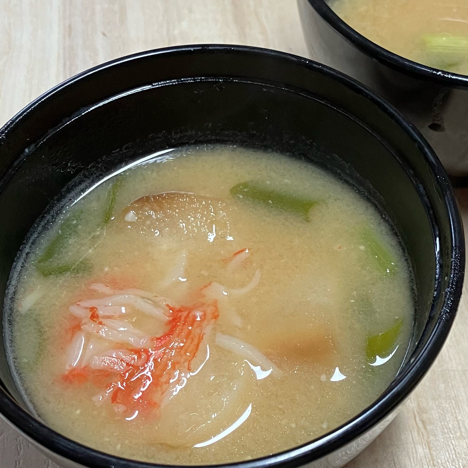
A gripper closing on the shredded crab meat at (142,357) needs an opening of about 1 inch.
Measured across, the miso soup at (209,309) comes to 4 inches.
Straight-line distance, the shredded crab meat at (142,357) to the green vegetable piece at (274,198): 2 inches.
